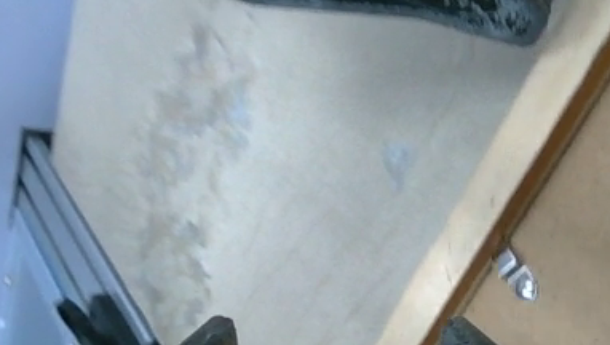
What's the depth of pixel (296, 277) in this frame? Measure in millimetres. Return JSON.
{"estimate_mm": 290}
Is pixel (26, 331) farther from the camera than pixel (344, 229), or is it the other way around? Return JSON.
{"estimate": "pixel (26, 331)"}
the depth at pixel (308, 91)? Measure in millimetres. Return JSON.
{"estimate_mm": 287}
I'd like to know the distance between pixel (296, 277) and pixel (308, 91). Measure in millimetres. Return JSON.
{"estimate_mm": 76}
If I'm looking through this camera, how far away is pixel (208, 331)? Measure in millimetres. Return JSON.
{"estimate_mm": 130}
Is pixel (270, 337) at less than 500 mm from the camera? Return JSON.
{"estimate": true}
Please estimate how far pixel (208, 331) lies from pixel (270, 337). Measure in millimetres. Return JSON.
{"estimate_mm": 180}
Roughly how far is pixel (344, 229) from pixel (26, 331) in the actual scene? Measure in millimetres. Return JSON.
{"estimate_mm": 418}
